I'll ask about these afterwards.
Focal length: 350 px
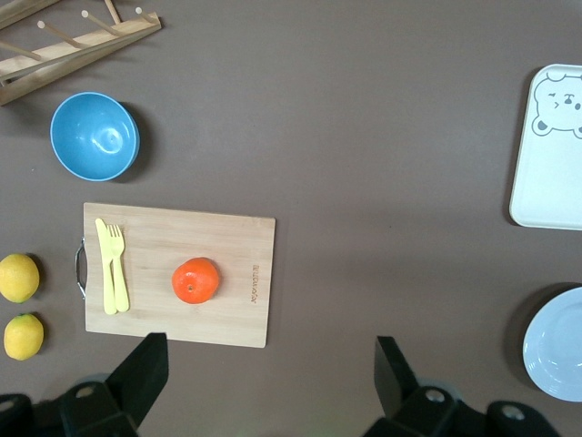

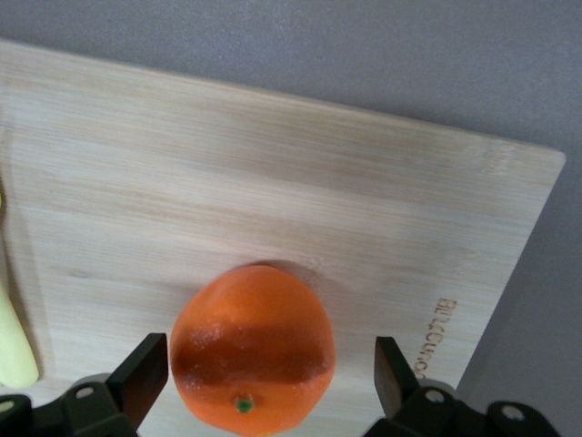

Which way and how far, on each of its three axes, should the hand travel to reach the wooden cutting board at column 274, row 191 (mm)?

1 millimeter right; 76 millimeters up; 9 millimeters forward

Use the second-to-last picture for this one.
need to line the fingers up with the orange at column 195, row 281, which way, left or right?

left

